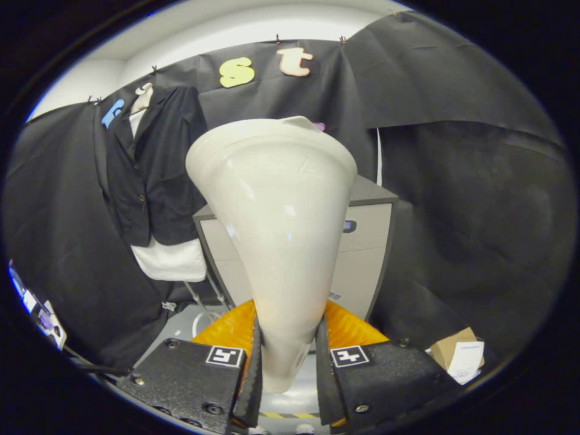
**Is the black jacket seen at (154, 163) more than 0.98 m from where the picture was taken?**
Nope.

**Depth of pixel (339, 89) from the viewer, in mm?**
815

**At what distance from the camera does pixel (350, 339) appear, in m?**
0.078

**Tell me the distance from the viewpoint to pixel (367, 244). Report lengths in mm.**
615

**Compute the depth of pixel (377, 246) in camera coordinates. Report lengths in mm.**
622

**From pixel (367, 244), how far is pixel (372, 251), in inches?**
1.8

